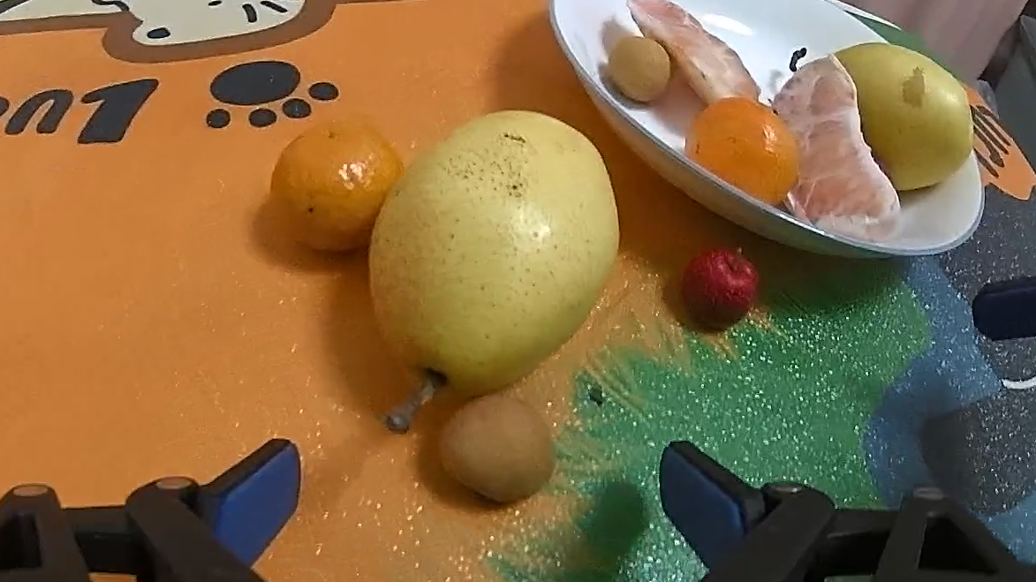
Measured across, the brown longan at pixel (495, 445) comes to 2.8 centimeters.
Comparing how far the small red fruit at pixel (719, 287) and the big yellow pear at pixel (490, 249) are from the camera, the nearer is the big yellow pear.
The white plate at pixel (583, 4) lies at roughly 25.5 centimeters from the camera.
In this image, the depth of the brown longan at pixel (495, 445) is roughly 14.7 centimeters.
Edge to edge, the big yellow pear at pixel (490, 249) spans 5.5 centimeters.
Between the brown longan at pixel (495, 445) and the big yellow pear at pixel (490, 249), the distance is 4.4 centimeters.
